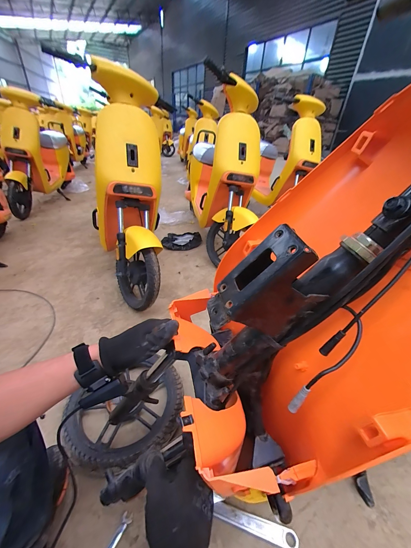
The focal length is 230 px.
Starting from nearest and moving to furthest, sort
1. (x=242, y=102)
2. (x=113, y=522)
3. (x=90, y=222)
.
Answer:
(x=113, y=522), (x=242, y=102), (x=90, y=222)

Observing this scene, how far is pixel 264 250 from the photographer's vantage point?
217 mm

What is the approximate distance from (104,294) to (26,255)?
87.5 centimetres

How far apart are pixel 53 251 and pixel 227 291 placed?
6.384 ft

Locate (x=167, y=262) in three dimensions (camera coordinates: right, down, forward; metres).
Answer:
(-0.274, -0.085, 1.638)

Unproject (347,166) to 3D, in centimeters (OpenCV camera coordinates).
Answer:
(19.3, -14.7, 31.6)

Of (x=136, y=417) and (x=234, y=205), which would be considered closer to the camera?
(x=136, y=417)

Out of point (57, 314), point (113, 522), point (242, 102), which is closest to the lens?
point (113, 522)

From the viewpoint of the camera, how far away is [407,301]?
0.782 ft

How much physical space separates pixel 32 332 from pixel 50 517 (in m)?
0.788

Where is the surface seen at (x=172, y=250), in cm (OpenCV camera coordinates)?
(-25.6, -17.8, 175.6)

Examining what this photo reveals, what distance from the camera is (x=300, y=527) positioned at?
22.53 inches

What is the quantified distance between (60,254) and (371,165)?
190.1cm

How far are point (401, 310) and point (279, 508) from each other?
1.024 feet

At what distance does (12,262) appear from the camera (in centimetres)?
159.0

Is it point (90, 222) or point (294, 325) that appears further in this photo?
point (90, 222)

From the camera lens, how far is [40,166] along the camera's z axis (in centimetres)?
219.4

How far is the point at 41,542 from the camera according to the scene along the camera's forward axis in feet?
1.503

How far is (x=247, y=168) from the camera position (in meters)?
1.374

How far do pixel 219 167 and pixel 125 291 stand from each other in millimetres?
911

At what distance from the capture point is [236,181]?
1.385 meters

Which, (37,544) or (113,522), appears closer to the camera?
(37,544)

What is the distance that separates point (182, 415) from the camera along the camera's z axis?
273mm
